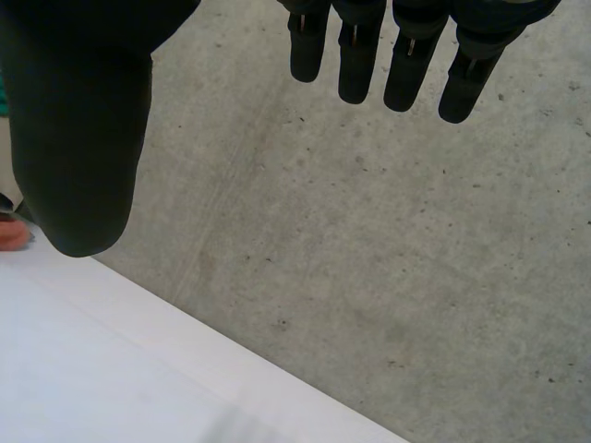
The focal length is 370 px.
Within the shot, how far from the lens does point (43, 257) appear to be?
0.64 metres

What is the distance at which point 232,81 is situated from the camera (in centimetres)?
68.7

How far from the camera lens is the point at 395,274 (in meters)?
0.63

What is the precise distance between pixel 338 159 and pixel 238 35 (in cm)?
30.5

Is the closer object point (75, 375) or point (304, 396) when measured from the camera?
point (75, 375)

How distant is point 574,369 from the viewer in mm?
580

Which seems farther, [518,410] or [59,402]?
[518,410]

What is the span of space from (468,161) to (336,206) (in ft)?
0.77

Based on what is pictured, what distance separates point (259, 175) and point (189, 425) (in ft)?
1.36

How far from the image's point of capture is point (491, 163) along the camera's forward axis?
60.3 cm

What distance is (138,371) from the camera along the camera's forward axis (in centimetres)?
46.7

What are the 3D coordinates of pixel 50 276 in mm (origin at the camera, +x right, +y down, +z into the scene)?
(-396, 95, 590)

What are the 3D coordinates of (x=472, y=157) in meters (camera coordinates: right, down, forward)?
(0.303, -0.103, 0.609)

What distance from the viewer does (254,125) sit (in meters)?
0.68

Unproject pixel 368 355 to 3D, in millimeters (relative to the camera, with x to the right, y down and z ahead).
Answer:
(135, 242, 640)

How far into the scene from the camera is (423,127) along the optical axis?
623 millimetres

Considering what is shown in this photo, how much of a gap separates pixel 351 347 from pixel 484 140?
422 millimetres

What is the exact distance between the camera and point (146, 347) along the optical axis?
0.53 meters

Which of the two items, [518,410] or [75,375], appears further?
[518,410]

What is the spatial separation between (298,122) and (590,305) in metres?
0.57

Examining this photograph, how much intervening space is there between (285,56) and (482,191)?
16.56 inches
